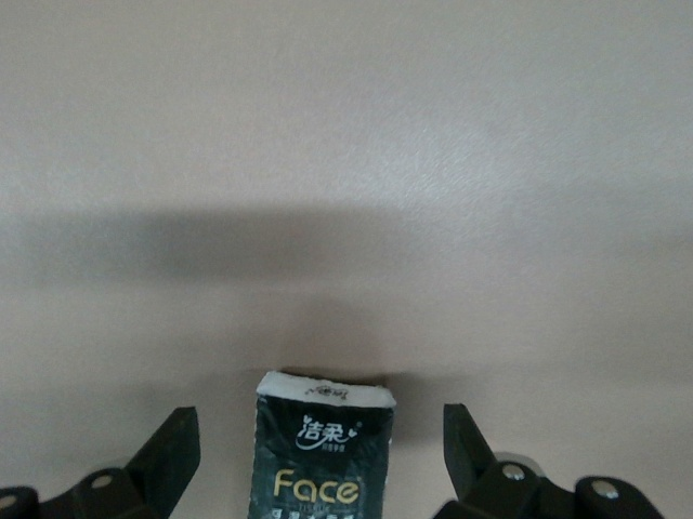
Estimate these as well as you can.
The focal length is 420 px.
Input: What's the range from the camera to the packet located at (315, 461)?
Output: 6 in.
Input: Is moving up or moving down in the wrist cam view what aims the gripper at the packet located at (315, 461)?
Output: Down.
